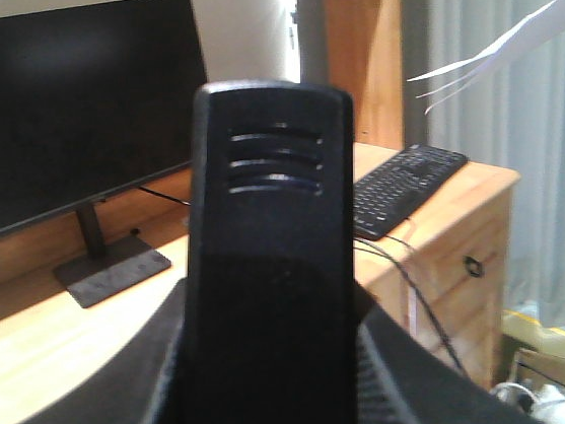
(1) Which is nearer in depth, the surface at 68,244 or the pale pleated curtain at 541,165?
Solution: The surface at 68,244.
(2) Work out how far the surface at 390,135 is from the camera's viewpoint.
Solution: 1332 millimetres.
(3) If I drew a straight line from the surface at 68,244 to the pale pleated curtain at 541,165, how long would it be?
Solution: 1267 millimetres.
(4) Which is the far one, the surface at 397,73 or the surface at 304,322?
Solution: The surface at 397,73.
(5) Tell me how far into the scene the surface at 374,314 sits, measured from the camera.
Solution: 106 millimetres.
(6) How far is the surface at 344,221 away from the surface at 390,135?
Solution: 1267 millimetres.
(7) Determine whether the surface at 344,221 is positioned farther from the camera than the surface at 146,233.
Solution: No.
